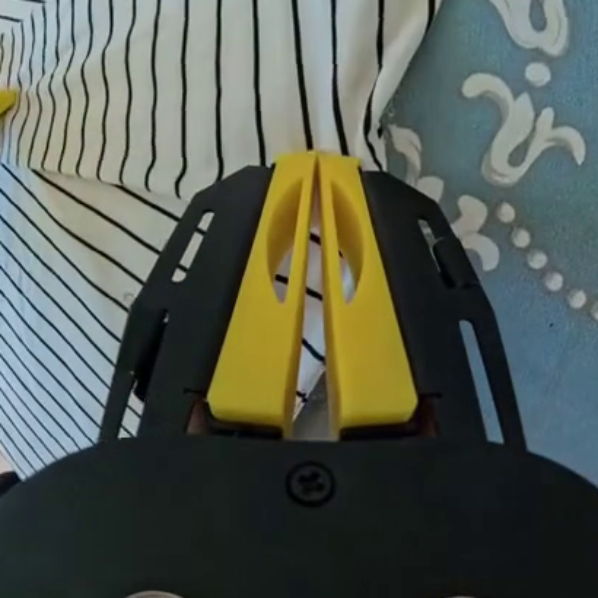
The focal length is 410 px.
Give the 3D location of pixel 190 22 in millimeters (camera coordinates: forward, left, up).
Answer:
(171, 59, 139)

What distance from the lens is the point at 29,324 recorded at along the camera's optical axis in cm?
31.2

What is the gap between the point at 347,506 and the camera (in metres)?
0.053

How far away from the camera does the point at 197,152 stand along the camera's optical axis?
7.35 inches

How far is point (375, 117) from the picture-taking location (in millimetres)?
146

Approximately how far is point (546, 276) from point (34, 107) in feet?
1.140

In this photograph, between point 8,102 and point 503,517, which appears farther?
point 8,102

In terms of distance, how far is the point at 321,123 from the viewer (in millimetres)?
156

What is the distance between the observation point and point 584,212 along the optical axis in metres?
0.130

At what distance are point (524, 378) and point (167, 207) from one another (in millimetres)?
187

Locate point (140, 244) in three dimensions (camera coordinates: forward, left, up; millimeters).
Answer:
(221, 90, 28)

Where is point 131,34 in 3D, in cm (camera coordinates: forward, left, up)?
(19.0, 10.1, 14.7)

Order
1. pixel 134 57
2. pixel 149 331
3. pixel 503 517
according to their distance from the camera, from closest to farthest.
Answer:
pixel 503 517
pixel 149 331
pixel 134 57

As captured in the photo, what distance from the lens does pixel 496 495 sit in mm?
53

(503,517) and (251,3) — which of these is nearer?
(503,517)

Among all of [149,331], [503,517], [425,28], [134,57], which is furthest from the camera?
[134,57]

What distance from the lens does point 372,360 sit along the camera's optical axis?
0.241 feet

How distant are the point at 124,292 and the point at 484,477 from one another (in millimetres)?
226

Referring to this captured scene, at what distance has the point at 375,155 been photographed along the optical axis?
15.0 centimetres

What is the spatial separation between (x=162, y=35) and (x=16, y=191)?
0.675 feet

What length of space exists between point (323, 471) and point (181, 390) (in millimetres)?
27

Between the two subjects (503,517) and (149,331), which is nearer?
(503,517)

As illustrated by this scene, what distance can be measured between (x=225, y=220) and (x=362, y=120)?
8.9 centimetres
